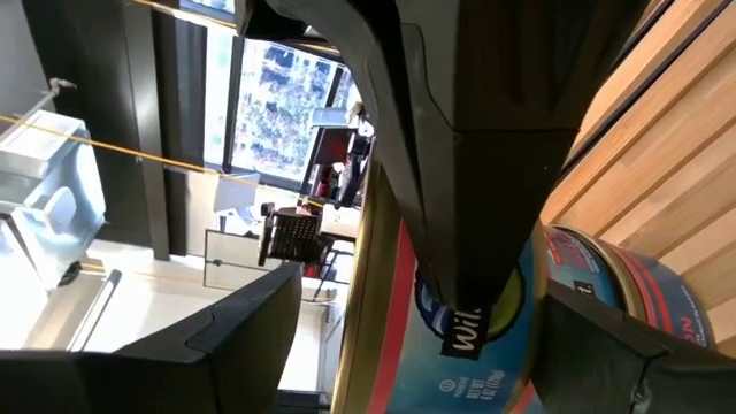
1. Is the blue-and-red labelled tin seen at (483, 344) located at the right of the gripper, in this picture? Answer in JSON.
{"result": true}
